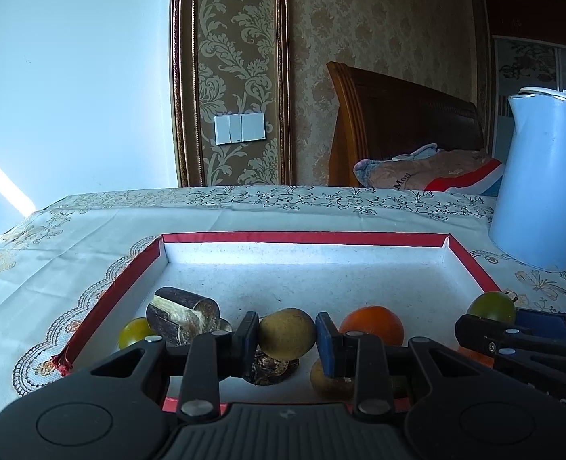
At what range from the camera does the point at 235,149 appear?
3.046ft

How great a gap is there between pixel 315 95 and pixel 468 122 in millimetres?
1569

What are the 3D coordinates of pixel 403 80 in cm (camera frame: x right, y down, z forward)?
(63.4, -79.8, 137.4)

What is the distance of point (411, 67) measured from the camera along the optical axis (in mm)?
1449

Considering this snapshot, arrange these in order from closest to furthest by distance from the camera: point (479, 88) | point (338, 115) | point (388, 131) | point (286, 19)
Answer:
1. point (286, 19)
2. point (338, 115)
3. point (388, 131)
4. point (479, 88)

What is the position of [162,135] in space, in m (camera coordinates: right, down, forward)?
(-0.346, -0.275, 0.791)

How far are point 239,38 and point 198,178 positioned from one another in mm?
466

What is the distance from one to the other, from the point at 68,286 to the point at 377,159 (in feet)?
3.884

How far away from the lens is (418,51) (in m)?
1.461

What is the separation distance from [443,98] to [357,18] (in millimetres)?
891

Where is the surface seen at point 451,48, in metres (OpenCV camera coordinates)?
(1.249, -1.385, 1.703)

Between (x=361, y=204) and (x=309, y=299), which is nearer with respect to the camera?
(x=309, y=299)

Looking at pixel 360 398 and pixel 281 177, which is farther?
pixel 281 177

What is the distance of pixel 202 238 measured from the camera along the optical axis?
30.6 centimetres

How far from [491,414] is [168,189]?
643mm

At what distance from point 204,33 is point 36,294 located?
2.662 feet

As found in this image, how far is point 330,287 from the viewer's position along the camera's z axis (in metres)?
0.271

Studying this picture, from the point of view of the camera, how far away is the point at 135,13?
627mm

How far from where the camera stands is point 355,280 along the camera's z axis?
0.913 feet

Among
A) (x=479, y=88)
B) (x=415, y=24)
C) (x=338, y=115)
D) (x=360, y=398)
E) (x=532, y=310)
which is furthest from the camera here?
(x=479, y=88)

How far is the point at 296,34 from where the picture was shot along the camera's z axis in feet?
3.181

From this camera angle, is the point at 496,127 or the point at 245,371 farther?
the point at 496,127

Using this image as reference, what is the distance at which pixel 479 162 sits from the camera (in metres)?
1.407
